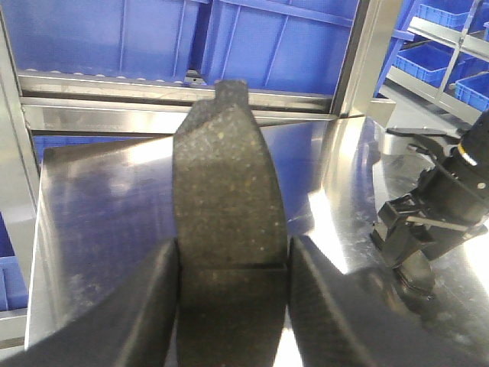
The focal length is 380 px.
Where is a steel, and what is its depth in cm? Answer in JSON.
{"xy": [376, 18], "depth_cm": 68.1}
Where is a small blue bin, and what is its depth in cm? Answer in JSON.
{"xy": [130, 38], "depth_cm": 68.4}
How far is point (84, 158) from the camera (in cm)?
57.5
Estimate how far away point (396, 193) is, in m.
0.573
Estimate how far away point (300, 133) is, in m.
0.711
